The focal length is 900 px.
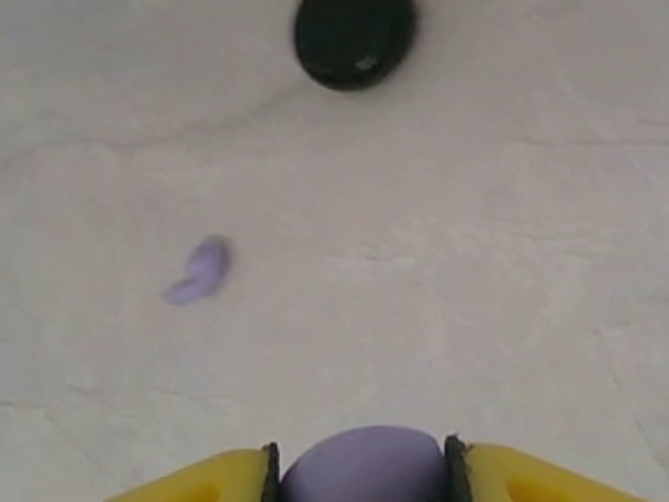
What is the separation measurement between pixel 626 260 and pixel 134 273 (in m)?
0.202

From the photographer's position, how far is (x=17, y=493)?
0.401 meters

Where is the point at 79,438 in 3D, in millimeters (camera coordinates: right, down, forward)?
(-106, 77, 387)

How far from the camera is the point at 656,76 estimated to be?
281mm

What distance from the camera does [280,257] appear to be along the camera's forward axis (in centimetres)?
34.6

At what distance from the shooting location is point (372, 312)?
32.4cm

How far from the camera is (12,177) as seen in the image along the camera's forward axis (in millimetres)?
427

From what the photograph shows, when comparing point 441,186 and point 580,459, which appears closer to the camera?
point 580,459

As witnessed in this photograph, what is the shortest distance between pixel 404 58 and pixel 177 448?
6.84 inches

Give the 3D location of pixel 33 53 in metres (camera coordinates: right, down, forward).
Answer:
(-0.146, -0.096, 0.431)

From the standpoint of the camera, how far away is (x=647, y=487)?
27.2 centimetres

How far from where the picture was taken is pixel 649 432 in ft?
0.895

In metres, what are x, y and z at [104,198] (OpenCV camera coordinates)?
(-0.101, -0.024, 0.396)

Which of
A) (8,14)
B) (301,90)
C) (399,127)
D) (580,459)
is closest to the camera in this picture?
(580,459)

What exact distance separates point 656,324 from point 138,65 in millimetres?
244

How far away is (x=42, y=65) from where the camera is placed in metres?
0.427

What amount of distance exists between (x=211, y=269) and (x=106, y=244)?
6.0 centimetres

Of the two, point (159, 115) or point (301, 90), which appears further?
point (159, 115)

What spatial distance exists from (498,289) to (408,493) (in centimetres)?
22.0

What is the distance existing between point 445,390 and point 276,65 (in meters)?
0.144

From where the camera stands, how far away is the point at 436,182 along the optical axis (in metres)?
0.316

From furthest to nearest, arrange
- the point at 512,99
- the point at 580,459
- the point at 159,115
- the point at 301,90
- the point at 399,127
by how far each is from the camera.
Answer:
the point at 159,115 → the point at 301,90 → the point at 399,127 → the point at 512,99 → the point at 580,459

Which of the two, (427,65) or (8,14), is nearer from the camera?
(427,65)
